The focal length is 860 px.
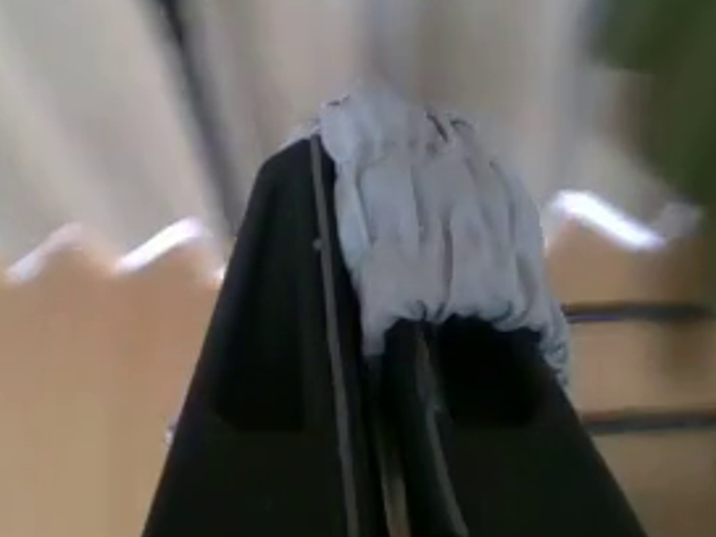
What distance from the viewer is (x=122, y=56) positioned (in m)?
1.00

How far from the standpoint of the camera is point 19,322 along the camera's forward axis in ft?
4.54

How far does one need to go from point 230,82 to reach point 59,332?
0.59 m

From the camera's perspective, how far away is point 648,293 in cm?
132.8

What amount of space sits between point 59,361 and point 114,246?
8.16 inches

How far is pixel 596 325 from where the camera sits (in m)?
1.31

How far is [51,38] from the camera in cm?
91.3

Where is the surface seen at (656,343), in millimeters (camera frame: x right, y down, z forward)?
(424, 105, 1292)

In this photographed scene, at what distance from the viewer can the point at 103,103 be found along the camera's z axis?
3.425 ft

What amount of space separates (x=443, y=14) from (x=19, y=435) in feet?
2.95

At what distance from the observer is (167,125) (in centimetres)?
110.0

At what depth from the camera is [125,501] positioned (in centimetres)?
124.5

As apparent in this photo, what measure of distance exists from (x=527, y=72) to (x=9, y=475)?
946 millimetres

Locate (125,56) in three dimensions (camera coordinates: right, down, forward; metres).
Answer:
(-0.283, -0.256, 0.998)

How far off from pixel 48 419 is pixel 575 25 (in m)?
0.95

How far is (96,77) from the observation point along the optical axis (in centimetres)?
100.2

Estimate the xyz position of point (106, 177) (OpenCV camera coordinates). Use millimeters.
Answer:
(-352, -127, 1160)

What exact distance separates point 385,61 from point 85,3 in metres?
0.34
